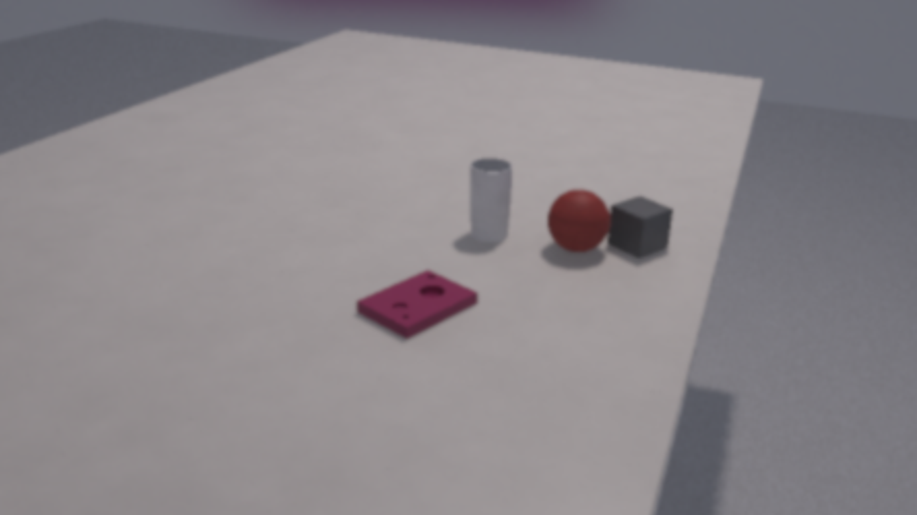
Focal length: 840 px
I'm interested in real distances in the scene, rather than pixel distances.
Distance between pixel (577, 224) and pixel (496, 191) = 4.0 inches
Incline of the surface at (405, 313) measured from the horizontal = 3°
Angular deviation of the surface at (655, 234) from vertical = 0°
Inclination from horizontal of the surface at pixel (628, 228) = 90°
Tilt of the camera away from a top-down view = 64°
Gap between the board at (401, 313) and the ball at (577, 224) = 5.5 inches
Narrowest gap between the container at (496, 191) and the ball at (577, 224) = 1.9 inches
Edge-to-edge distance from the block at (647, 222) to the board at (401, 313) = 8.4 inches
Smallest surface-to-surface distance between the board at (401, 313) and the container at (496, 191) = 4.5 inches
